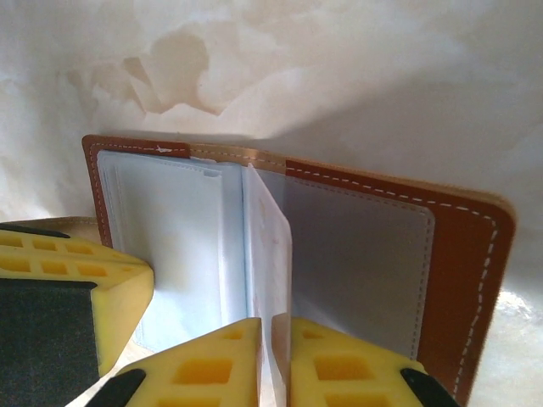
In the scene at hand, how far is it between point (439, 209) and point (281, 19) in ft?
0.226

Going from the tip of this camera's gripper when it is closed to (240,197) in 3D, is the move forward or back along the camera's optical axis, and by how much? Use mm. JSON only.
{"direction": "forward", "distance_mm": 21}

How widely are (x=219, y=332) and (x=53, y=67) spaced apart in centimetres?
14.0

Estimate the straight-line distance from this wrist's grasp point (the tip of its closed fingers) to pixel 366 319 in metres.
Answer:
0.032

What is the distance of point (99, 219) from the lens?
15.6 cm

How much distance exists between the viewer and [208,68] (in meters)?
0.111

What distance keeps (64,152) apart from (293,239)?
12.5 centimetres

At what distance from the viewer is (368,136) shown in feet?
0.310

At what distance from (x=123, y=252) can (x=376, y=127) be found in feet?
0.393

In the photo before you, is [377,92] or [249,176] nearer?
[377,92]

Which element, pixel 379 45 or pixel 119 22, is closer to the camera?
pixel 379 45

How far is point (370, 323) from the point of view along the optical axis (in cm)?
10.6

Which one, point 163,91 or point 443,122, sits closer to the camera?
point 443,122

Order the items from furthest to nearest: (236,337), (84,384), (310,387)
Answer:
1. (84,384)
2. (236,337)
3. (310,387)

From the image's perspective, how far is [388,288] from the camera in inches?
3.94

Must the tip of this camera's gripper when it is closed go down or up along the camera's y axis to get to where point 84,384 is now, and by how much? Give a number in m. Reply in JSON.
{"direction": "down", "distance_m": 0.024}

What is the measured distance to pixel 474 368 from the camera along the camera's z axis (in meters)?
0.100

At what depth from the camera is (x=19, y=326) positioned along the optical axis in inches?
3.60

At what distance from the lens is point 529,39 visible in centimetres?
7.3

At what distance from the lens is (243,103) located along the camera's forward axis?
0.358 ft

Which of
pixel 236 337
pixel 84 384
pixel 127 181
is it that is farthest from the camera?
pixel 127 181

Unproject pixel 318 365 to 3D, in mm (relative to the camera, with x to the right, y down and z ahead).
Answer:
(10, 33, 70)

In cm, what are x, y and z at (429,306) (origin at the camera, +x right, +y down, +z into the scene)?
(4.6, 2.9, 9.6)

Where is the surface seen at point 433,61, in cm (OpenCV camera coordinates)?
(4.0, -3.6, 8.2)

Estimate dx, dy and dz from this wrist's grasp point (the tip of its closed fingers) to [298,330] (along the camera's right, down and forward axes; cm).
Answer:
(0.6, -0.5, -1.3)

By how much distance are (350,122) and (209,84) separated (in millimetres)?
50

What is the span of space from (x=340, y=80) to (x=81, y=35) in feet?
0.352
